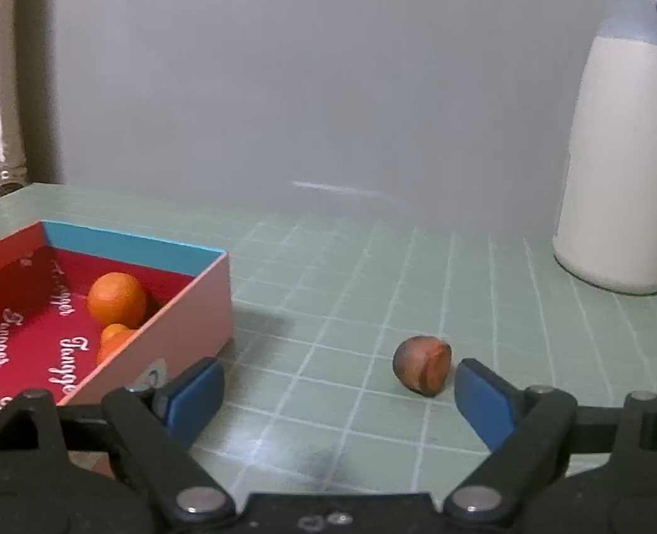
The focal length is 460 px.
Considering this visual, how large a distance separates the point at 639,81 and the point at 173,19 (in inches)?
20.54

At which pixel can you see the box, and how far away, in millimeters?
[176,324], 214 millimeters

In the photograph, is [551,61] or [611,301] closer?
[611,301]

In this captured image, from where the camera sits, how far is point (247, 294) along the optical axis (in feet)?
1.119

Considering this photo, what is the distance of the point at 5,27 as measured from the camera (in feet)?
1.702

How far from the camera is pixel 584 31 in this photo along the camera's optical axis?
0.377 meters

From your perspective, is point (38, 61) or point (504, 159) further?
point (38, 61)

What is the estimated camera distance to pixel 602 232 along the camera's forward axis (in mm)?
335

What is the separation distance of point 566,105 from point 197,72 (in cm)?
42.8

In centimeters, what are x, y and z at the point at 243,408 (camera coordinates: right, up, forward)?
(-4.4, -7.3, 23.0)

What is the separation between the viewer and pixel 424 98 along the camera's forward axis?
0.460m

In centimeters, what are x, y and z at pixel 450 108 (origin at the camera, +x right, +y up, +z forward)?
(12.6, 16.4, 45.5)

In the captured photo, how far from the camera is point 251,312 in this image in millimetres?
316

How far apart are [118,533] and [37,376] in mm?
234

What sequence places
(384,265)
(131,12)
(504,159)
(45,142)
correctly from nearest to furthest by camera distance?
(384,265) < (504,159) < (131,12) < (45,142)

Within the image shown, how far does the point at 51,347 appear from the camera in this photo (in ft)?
0.842

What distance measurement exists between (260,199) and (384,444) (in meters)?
0.406

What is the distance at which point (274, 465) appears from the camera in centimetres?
19.6
